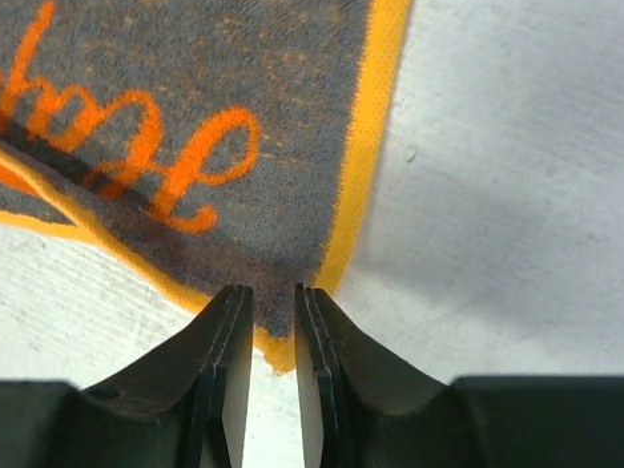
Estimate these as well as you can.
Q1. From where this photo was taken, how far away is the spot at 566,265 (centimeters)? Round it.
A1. around 16 cm

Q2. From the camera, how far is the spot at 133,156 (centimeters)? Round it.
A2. around 17 cm

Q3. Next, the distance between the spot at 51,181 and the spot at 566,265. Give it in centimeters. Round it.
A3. around 17 cm

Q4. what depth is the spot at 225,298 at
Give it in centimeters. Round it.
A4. around 13 cm

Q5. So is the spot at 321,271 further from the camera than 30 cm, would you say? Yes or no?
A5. no

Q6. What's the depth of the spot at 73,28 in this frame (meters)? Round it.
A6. around 0.16 m

